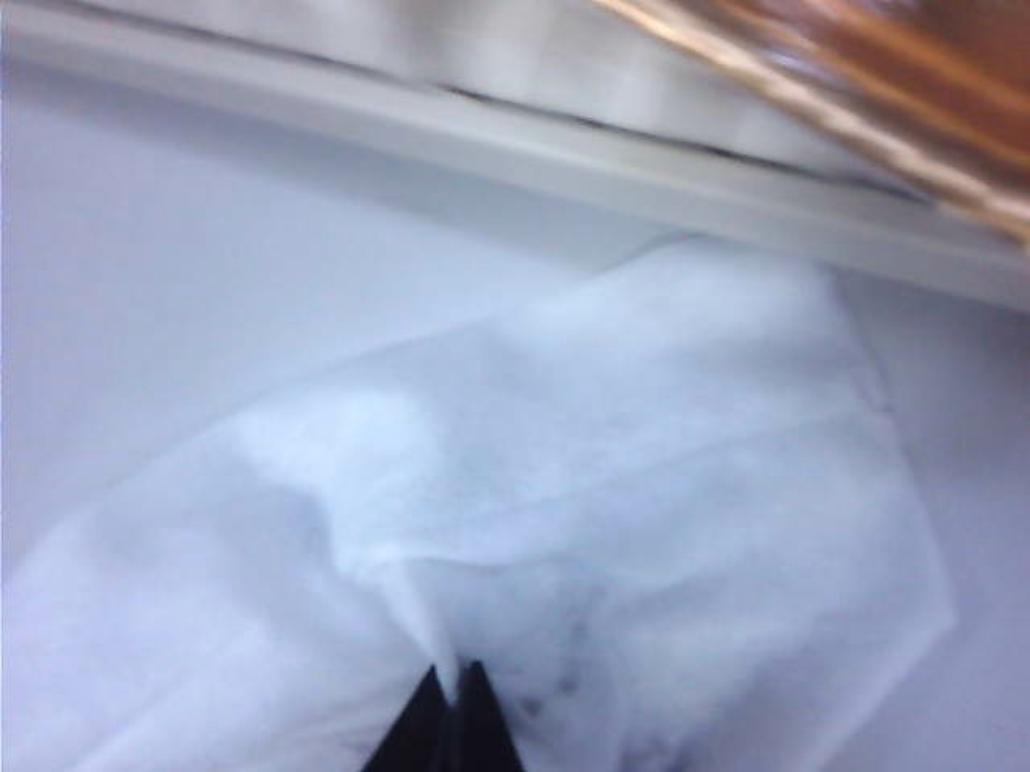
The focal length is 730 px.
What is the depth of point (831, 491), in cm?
12.0
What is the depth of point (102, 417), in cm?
15.1
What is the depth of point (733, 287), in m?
0.131
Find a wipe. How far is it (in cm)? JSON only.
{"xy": [631, 494], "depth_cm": 12.3}
